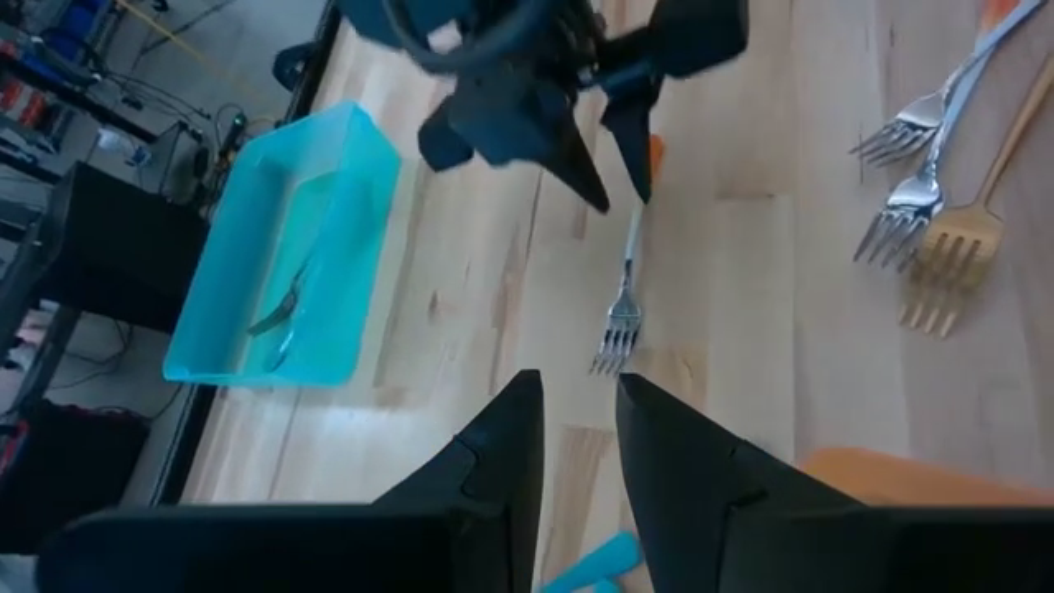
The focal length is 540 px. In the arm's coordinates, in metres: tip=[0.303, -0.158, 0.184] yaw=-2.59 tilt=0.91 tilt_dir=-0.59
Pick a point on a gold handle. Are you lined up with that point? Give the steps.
Gold handle: pixel (1023, 114)
Spot straight below the gripper: (738, 490)
Offset right in the picture ≈ 0.161 m
Offset up in the picture ≈ 0.162 m
Picture right, in the arm's axes = (cos(yaw), sin(yaw)) = (cos(-2.59), sin(-2.59)) = (-0.852, -0.524)
Picture up, in the arm's axes = (-sin(yaw), cos(yaw)) = (0.524, -0.852)
Move = offset right × picture right + offset up × picture up = 0.161 × (-0.852, -0.524) + 0.162 × (0.524, -0.852) = (-0.052, -0.222) m
Goal = tip + move = (0.303, -0.158) + (-0.052, -0.222) = (0.251, -0.380) m
Distance to move = √((-0.052)² + (-0.222)²) = 0.228 m
Lined up (within 0.02 m)? 0.228 ≥ 0.02, so no
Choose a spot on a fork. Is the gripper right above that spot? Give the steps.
Fork: pixel (960, 244)
Spot straight below the gripper: (738, 490)
Offset right in the picture ≈ 0.115 m
Offset up in the picture ≈ 0.095 m
Picture right, in the arm's axes = (cos(yaw), sin(yaw)) = (cos(-2.59), sin(-2.59)) = (-0.852, -0.524)
Picture up, in the arm's axes = (-sin(yaw), cos(yaw)) = (0.524, -0.852)
Move = offset right × picture right + offset up × picture up = 0.115 × (-0.852, -0.524) + 0.095 × (0.524, -0.852) = (-0.048, -0.141) m
Goal = tip + move = (0.303, -0.158) + (-0.048, -0.141) = (0.255, -0.299) m
Distance to move = √((-0.048)² + (-0.141)²) = 0.149 m
Lined up (within 0.02 m)? 0.149 ≥ 0.02, so no
